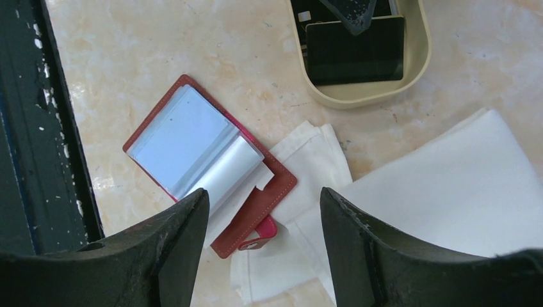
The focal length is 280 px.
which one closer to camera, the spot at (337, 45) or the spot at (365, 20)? The spot at (365, 20).
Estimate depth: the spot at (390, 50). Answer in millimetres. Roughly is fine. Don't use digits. Two hundred forty-five millimetres.
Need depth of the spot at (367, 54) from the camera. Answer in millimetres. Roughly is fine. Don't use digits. Two hundred forty-eight millimetres.
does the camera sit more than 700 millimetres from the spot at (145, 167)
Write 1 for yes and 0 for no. 0
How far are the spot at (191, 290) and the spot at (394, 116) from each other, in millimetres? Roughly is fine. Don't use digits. Two hundred twenty-four millimetres.
